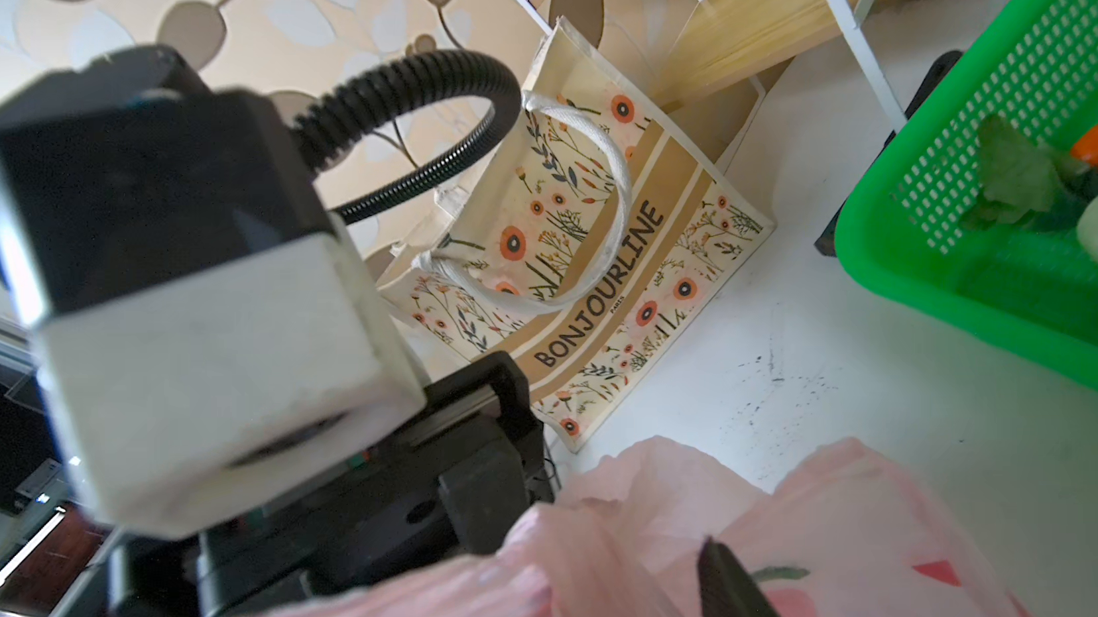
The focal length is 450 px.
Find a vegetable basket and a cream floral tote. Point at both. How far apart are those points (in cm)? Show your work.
Vegetable basket: at (1077, 47), depth ≈ 30.6 cm
Cream floral tote: at (600, 232), depth ≈ 46.0 cm
Gap across the image ≈ 33.7 cm
Depth gap = 46.0 − 30.6 = 15.4 cm
Total distance = √(gap across the image² + depth gap²) = √(33.7² + 15.4²) = 37.1 cm
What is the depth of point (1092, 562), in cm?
21.9
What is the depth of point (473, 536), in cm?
10.8
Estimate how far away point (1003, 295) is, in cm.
30.5
